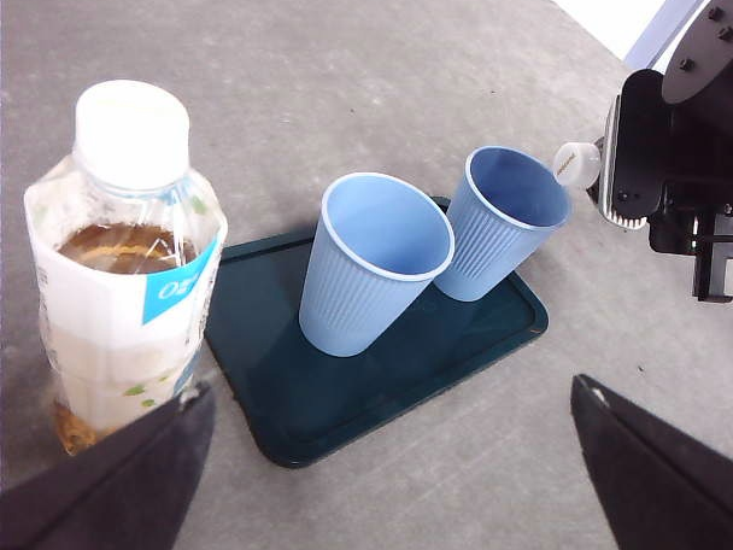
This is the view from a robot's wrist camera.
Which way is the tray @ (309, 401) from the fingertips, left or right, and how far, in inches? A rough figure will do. Left 2 in.
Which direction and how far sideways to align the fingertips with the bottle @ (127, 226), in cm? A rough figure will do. Left 9 cm.
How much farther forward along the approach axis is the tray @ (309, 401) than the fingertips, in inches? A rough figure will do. 8 in.
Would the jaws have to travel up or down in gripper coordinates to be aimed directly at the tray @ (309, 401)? Down.
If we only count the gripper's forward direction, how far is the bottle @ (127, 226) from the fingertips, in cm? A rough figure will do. 6 cm.
